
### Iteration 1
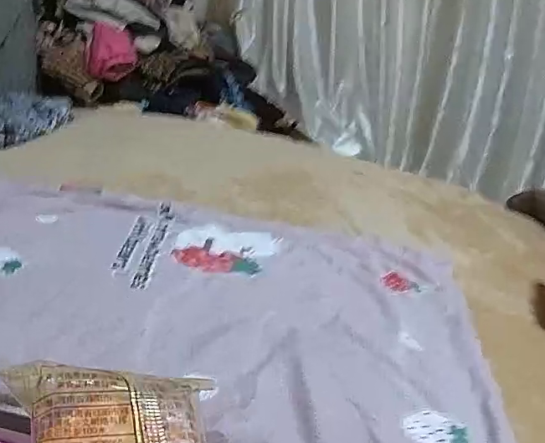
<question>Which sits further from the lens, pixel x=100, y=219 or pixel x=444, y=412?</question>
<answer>Pixel x=100, y=219</answer>
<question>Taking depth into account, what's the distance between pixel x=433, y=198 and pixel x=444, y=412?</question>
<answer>88.8 cm</answer>
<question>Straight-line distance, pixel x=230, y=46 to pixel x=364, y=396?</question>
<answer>207.6 cm</answer>
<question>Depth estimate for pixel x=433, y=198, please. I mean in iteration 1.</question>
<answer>129.6 cm</answer>

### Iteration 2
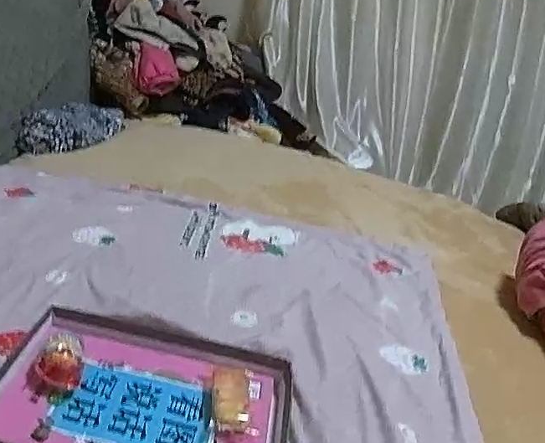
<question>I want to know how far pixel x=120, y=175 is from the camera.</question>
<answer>118.3 cm</answer>
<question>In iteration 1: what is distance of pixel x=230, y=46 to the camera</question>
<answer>228.7 cm</answer>
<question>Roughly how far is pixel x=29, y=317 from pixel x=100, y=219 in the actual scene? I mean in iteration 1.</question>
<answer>26.4 cm</answer>

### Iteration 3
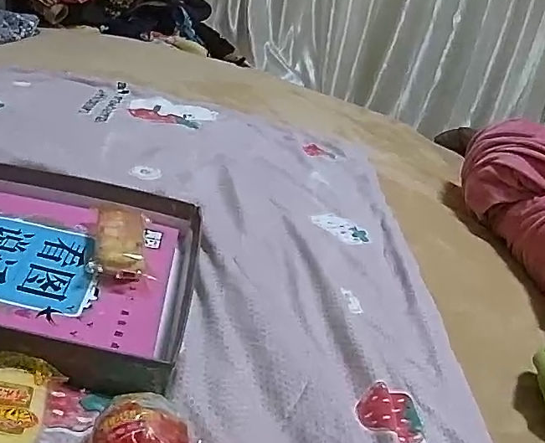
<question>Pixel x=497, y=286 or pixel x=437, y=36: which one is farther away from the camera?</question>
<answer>Pixel x=437, y=36</answer>
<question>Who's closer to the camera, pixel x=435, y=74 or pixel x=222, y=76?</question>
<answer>Pixel x=222, y=76</answer>
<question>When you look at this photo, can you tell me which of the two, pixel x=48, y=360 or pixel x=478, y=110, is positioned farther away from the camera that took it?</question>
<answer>Pixel x=478, y=110</answer>
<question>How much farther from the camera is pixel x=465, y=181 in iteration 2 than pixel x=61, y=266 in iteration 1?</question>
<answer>221.3 cm</answer>
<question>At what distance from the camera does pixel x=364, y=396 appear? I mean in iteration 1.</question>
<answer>46.7 cm</answer>
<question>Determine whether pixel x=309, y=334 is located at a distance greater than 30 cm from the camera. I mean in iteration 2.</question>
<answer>Yes</answer>
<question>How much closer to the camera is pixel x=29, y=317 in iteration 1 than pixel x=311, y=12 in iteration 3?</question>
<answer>200.0 cm</answer>
